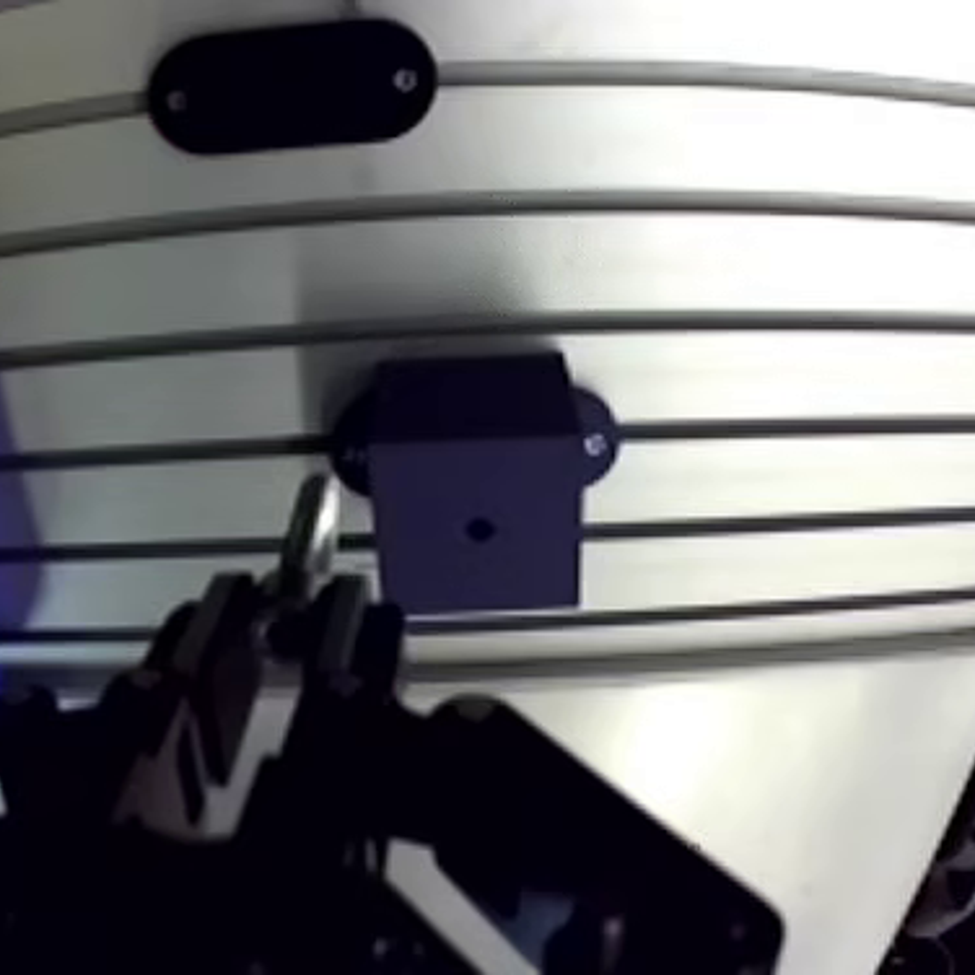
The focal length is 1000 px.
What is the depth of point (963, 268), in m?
0.374
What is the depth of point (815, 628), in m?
0.479
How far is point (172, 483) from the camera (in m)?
0.421
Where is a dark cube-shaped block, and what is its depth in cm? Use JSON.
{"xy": [475, 431], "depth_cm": 34.0}
